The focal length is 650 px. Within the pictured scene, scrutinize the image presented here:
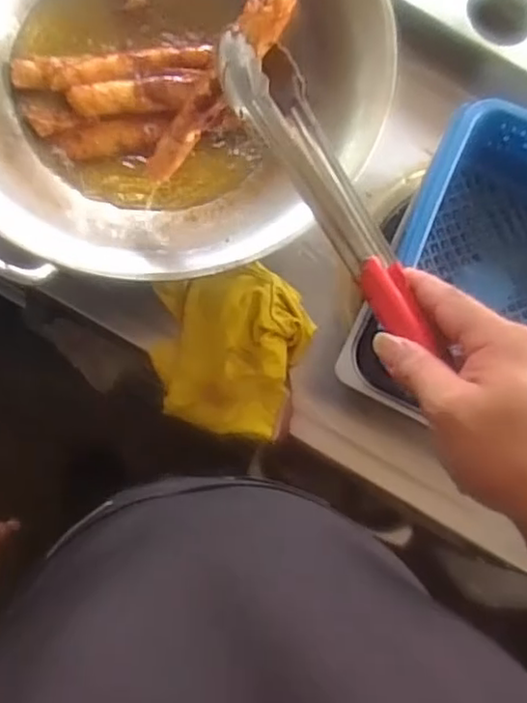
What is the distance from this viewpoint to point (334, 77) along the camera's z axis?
69.7 cm

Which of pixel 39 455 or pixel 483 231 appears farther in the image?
pixel 39 455

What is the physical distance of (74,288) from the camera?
66.0 cm

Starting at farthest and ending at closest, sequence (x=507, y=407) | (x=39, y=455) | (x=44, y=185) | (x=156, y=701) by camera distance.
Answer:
(x=39, y=455) > (x=44, y=185) > (x=507, y=407) > (x=156, y=701)

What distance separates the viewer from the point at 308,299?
727 millimetres

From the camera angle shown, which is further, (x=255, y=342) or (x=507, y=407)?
(x=255, y=342)

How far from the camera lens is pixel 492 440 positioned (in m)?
0.34

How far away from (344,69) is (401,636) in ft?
1.89

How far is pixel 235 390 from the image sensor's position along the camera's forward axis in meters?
0.65

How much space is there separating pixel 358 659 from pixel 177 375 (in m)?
0.44

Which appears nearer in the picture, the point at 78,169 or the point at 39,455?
the point at 78,169

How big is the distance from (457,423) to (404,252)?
0.33 meters

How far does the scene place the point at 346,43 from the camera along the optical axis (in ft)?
2.24

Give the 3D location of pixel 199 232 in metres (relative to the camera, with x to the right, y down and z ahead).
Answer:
(-0.065, -0.117, 0.641)

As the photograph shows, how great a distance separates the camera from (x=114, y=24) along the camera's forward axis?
0.71 metres

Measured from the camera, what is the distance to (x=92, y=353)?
3.218 ft

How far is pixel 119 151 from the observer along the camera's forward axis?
67.9cm

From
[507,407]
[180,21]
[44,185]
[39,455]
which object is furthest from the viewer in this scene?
[39,455]

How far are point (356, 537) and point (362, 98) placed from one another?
45.4 cm

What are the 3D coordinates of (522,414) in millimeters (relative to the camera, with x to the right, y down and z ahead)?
(129, 32, 341)

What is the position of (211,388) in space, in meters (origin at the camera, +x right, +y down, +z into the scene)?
(-0.054, 0.039, 0.661)

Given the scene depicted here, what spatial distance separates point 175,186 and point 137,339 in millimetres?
167

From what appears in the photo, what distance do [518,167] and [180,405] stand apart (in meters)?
0.43
